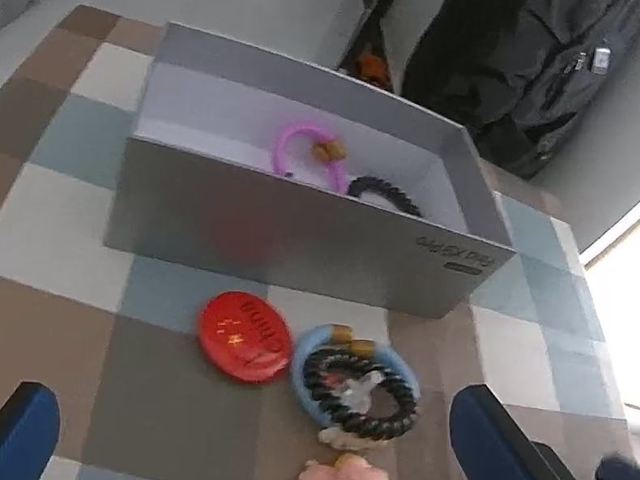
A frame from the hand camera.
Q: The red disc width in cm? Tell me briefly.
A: That'd be about 4.1cm.
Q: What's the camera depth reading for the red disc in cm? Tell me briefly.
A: The red disc sits about 20.0cm away.
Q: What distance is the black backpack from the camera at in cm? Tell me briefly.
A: I'd estimate 44.8cm.
